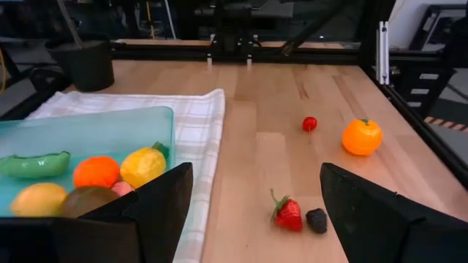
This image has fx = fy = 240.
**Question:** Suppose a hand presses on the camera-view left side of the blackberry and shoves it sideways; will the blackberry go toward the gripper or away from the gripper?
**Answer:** away from the gripper

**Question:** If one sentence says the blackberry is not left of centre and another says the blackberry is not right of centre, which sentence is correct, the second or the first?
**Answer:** the first

